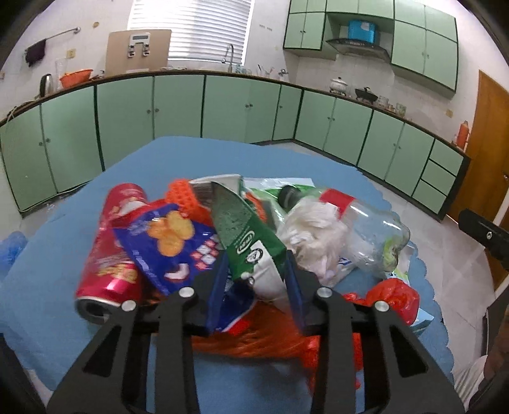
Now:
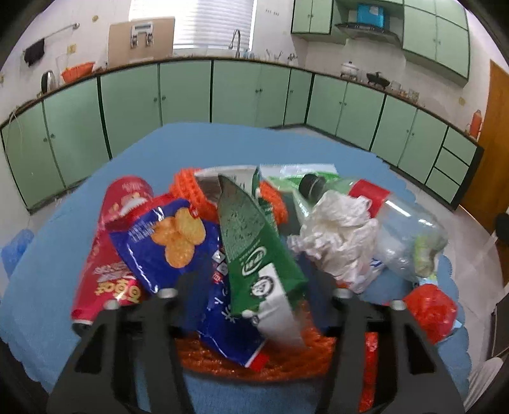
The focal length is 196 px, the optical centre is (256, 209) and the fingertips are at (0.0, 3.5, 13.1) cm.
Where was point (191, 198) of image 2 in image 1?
[184, 203]
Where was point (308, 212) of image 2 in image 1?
[283, 217]
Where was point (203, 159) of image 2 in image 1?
[193, 171]
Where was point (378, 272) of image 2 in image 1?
[347, 270]
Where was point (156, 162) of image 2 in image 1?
[150, 173]
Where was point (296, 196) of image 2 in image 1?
[273, 204]
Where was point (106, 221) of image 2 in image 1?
[107, 220]
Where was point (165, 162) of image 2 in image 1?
[159, 173]
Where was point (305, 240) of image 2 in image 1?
[283, 237]
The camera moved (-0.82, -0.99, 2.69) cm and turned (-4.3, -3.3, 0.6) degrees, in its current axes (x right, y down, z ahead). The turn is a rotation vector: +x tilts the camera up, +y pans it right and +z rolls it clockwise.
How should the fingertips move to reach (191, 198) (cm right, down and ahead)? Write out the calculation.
In image 1: (184, 203)
Lens distortion: small
Without the rotation = (184, 203) rotated by (4.3, 3.3, -0.6) degrees = (196, 189)
Shift in y = 189 - 198 = -9 px, too small to triangulate
Depth by eye ~ 16.8 cm
Right of the camera ~ -5.8 cm
Down from the camera ~ -1.0 cm
Offset = (right, down, depth) - fingertips = (-5.8, -1.0, 16.8) - (0.0, 3.5, 13.1) = (-5.8, -4.5, 3.7) cm
If I closed now, would that point be between the fingertips? no
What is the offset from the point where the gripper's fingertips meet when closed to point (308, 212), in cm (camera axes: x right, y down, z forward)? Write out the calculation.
In image 1: (283, 217)
Lens distortion: too large to triangulate
Depth by eye ~ 17.5 cm
Right of the camera = (x - centre x) * depth / focal length = (308 - 256) * 17.5 / 196 = 4.6 cm
Down from the camera = (y - centre y) * depth / focal length = (212 - 209) * 17.5 / 196 = 0.3 cm
Offset = (right, down, depth) - fingertips = (4.6, 0.3, 17.5) - (0.0, 3.5, 13.1) = (4.6, -3.2, 4.4) cm
If I closed now, would that point be between the fingertips? no
